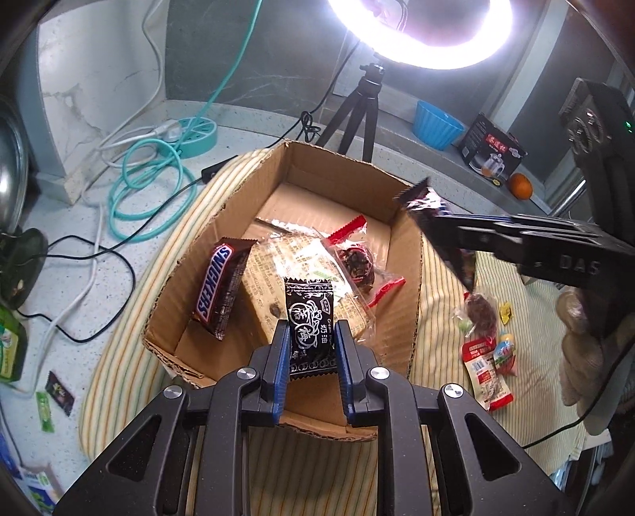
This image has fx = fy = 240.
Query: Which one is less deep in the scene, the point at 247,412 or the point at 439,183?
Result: the point at 247,412
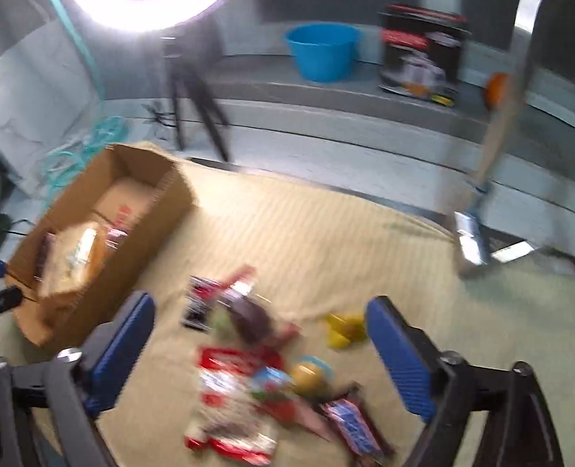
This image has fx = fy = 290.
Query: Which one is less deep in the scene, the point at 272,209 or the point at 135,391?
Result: the point at 135,391
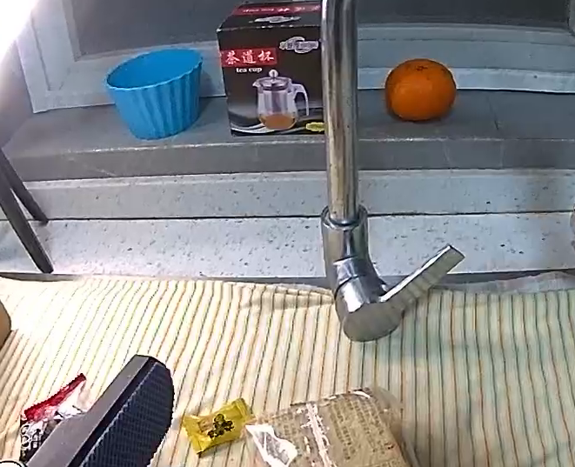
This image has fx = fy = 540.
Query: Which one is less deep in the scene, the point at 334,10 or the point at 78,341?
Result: the point at 334,10
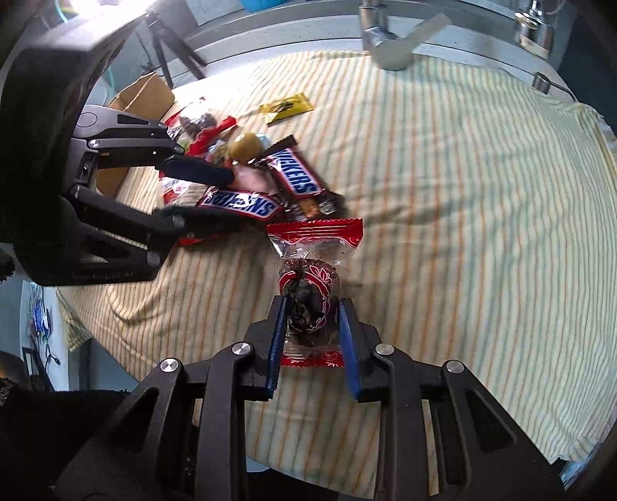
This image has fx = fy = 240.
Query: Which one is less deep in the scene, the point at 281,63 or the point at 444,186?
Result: the point at 444,186
